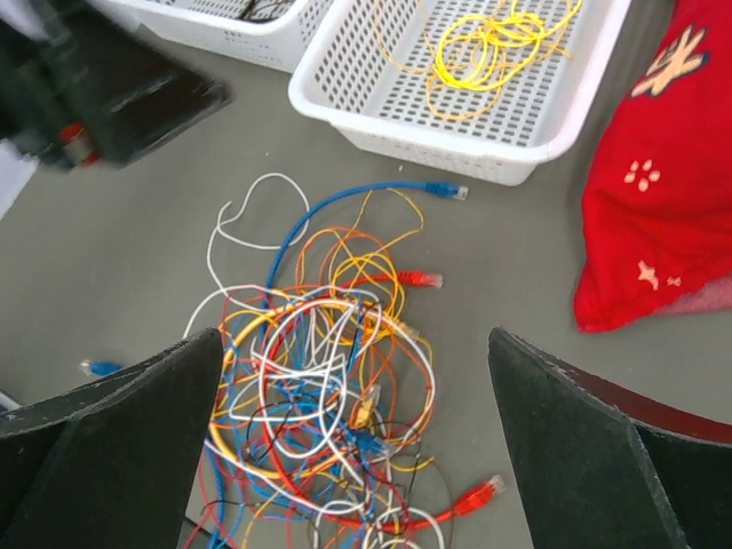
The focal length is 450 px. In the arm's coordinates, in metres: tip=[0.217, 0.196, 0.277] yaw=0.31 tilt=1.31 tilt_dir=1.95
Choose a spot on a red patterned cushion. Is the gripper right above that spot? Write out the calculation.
Red patterned cushion: pixel (657, 200)
Spot straight below the gripper: (433, 427)
Gap right in the picture ≈ 0.197 m
Gap up in the picture ≈ 0.163 m
Picture right, in the arm's axes = (cos(yaw), sin(yaw)) = (cos(0.31), sin(0.31)) = (0.952, 0.305)
Picture up, in the arm's axes = (-sin(yaw), cos(yaw)) = (-0.305, 0.952)
Move = gap right * picture right + gap up * picture up = 0.197 * (0.952, 0.305) + 0.163 * (-0.305, 0.952) = (0.138, 0.215) m
Goal = tip + move = (0.217, 0.196) + (0.138, 0.215) = (0.355, 0.411) m
Length of the move = sqrt(0.138^2 + 0.215^2) = 0.255 m
Lined up (within 0.02 m)? 0.255 >= 0.02, so no
